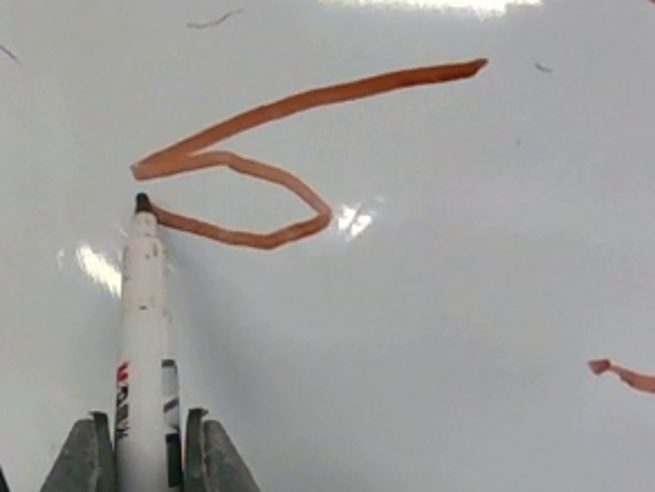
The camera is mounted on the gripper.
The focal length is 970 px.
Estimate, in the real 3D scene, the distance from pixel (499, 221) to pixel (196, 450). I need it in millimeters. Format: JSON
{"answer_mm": 74}

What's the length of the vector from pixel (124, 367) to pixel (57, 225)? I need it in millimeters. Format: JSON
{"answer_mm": 49}

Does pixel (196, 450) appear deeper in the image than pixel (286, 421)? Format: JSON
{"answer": false}

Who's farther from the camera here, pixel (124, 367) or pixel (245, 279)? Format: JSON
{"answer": "pixel (245, 279)"}

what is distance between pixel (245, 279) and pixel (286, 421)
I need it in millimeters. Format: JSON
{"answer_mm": 28}

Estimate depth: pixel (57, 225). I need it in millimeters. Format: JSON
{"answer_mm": 185}

